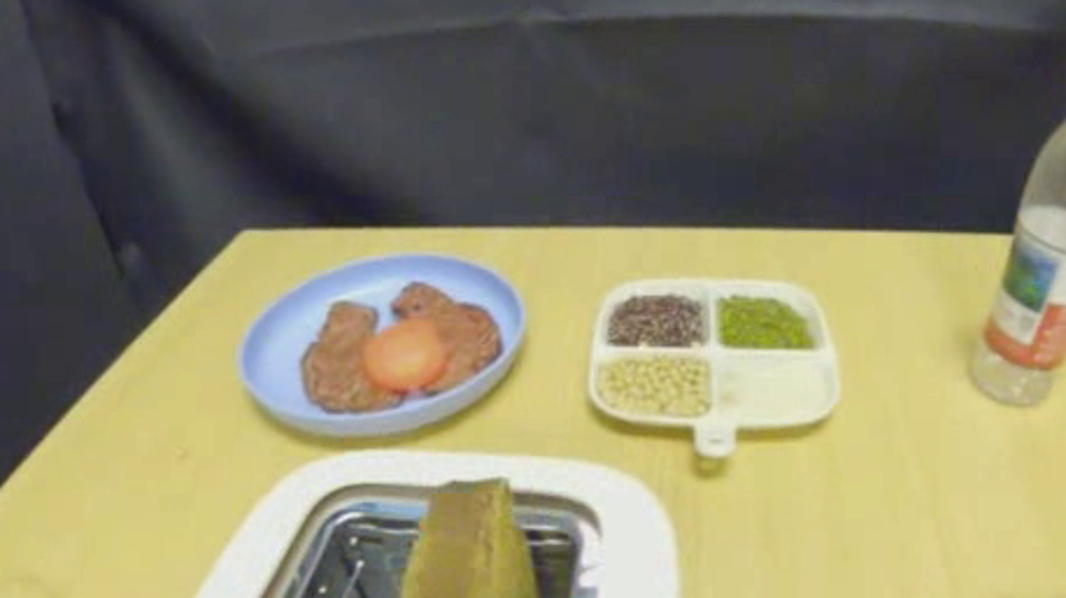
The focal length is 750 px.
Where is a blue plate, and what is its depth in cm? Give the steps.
Position in the image: (368, 280)
Edges: (254, 395), (518, 296)
Size in pixels = √((518 − 254)² + (395 − 296)²) = 282 px
True size ≈ 20.4 cm
Depth = focal length × true size ÷ size in pixels = 750 × 20.4 ÷ 282 = 54.3 cm
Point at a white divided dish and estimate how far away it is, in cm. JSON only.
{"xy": [771, 385], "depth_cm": 44.0}
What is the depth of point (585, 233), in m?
0.680
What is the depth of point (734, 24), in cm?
64.1
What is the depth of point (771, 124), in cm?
68.7
